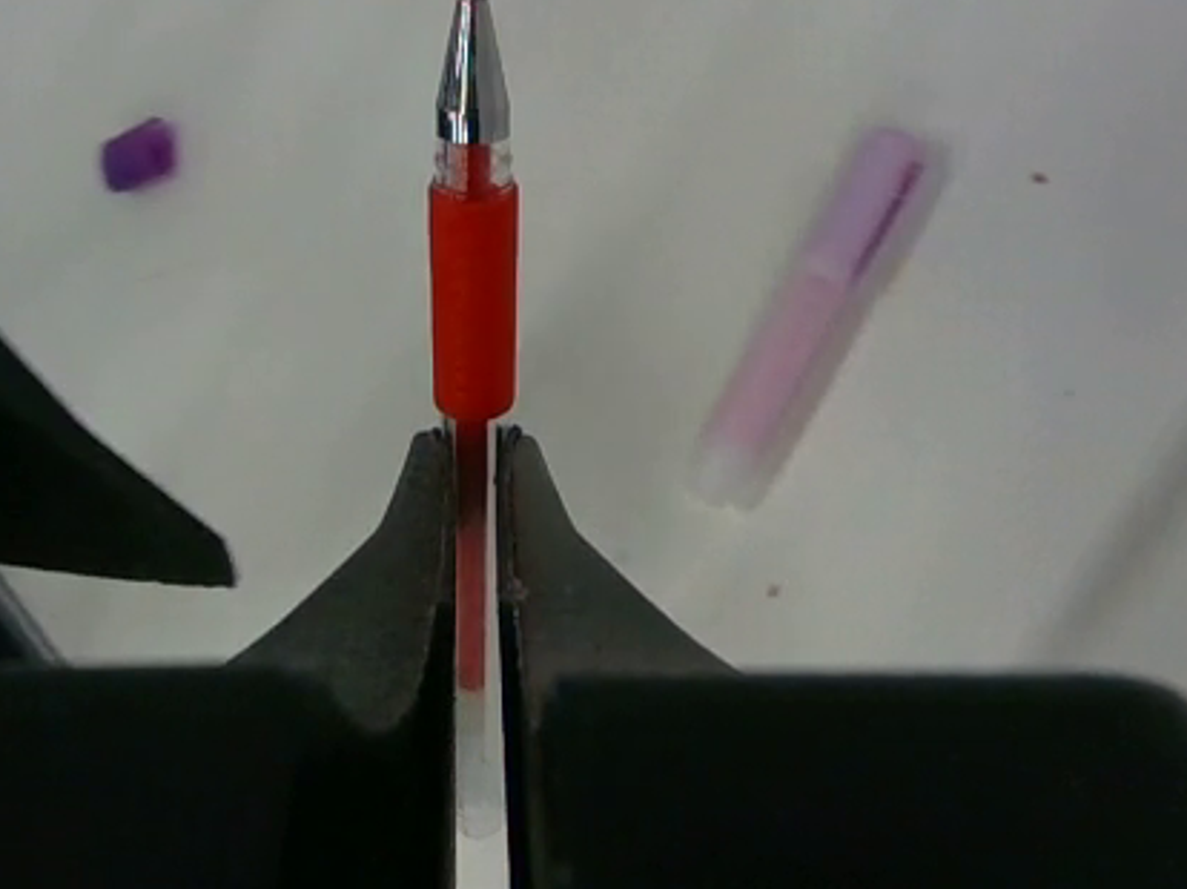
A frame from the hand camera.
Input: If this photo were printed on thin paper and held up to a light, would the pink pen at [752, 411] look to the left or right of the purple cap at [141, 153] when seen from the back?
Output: left
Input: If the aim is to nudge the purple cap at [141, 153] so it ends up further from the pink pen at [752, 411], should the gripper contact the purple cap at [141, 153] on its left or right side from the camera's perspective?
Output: right
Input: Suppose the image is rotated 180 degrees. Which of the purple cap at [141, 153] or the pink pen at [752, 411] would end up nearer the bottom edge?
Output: the purple cap
